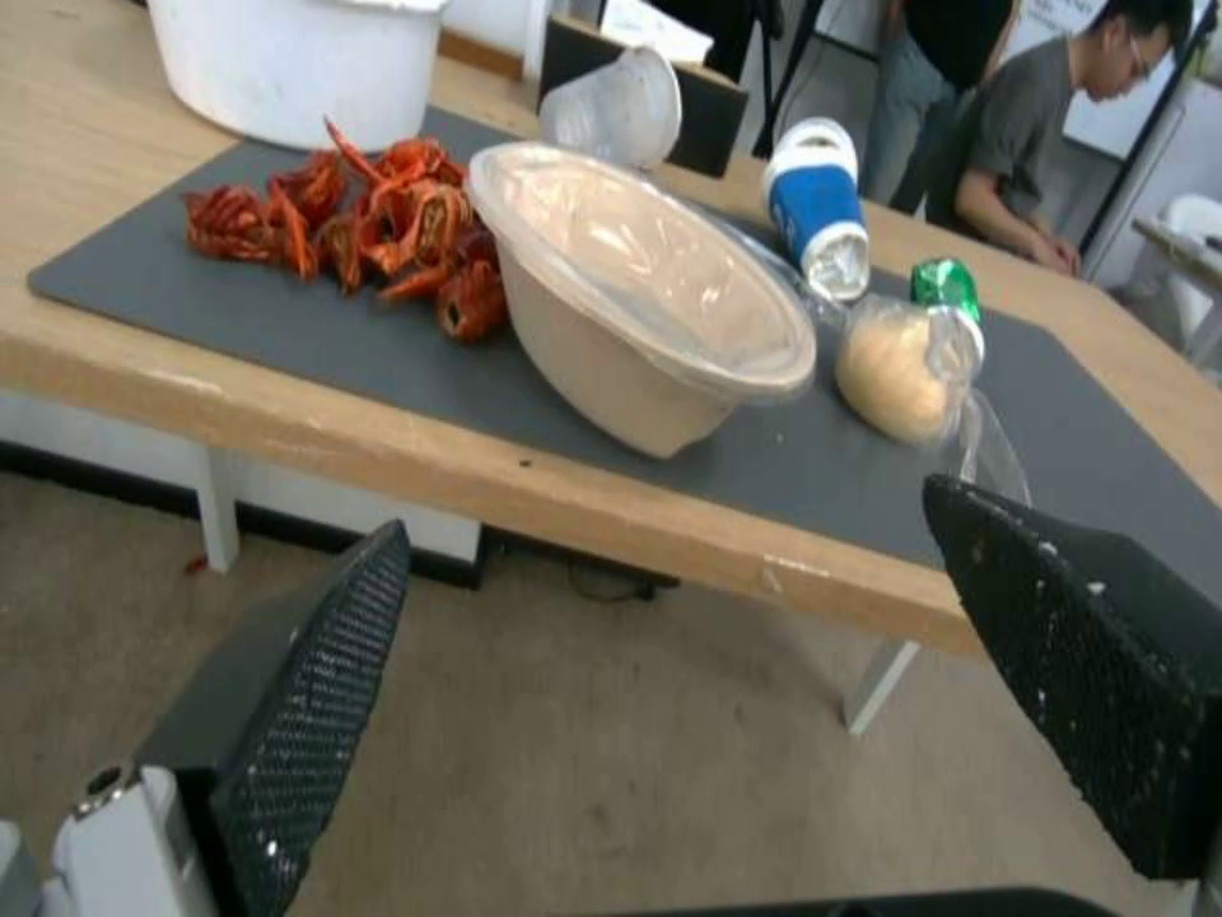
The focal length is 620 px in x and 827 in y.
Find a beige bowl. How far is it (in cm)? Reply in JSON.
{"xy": [676, 307], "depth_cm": 35.3}
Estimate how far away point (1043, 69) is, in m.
1.758
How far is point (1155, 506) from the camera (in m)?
0.443
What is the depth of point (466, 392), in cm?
31.1
